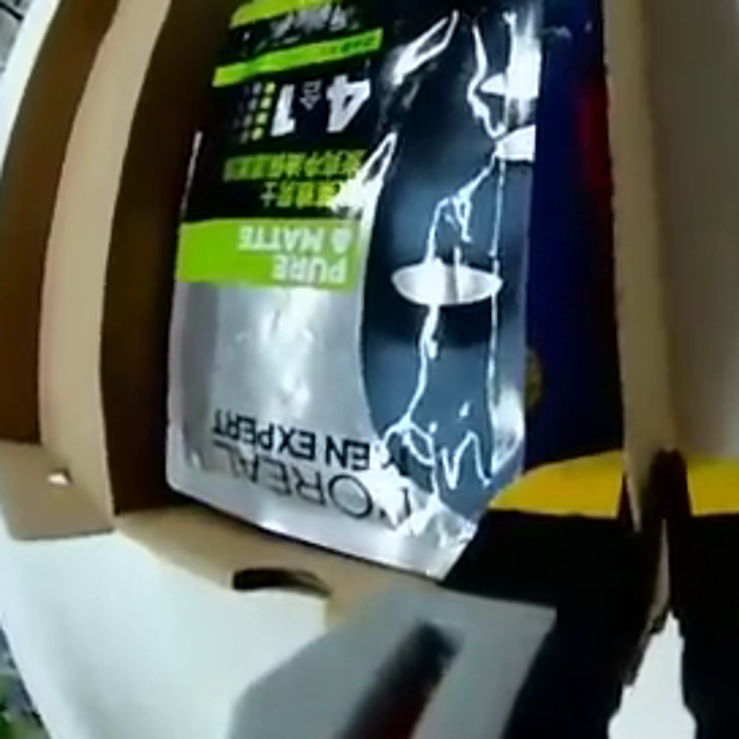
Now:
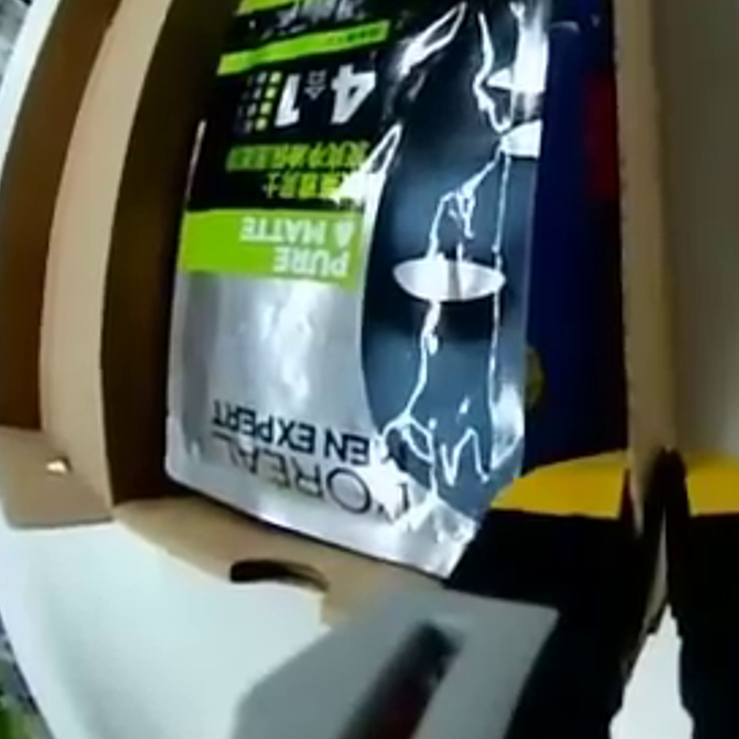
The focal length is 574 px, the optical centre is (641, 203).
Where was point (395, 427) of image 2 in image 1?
[396, 432]
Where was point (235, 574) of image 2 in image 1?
[237, 583]
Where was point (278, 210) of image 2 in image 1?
[276, 219]
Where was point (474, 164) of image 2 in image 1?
[469, 170]
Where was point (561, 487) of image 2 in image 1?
[558, 488]
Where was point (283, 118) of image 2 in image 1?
[279, 127]
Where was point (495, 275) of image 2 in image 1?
[493, 279]
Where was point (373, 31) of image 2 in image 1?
[367, 40]
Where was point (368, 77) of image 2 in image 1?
[362, 86]
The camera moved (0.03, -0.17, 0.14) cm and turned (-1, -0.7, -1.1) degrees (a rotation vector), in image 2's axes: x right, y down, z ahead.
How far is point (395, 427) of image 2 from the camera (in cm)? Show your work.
Same point in image 1: (396, 432)
Lens distortion: too large to triangulate
Depth by eye ≈ 10.9 cm
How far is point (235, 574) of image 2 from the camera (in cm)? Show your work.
Same point in image 1: (237, 583)
Lens distortion: too large to triangulate
Depth by eye ≈ 8.2 cm
